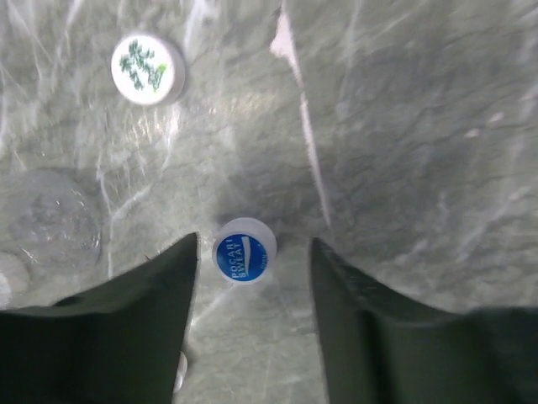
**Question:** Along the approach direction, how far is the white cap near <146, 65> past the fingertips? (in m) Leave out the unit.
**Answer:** 0.054

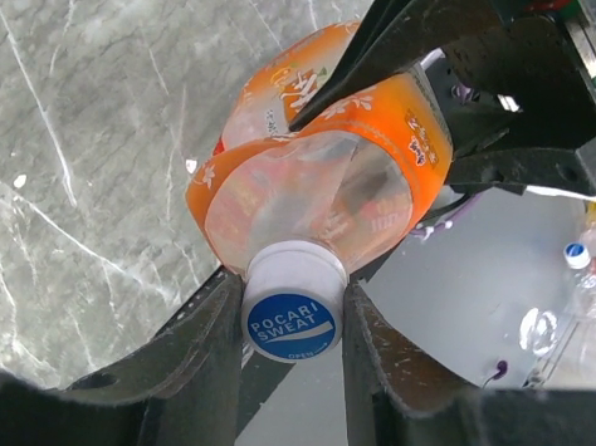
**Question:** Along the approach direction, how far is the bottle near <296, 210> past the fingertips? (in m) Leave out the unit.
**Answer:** 0.027

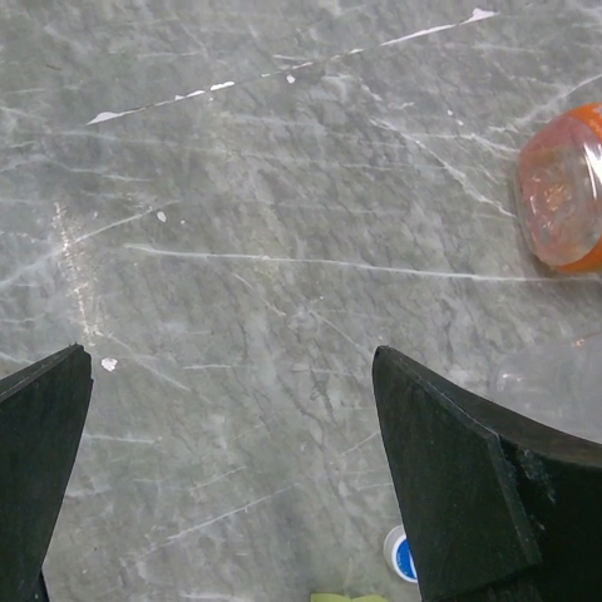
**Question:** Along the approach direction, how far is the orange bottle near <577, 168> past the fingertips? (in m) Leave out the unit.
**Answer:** 0.168

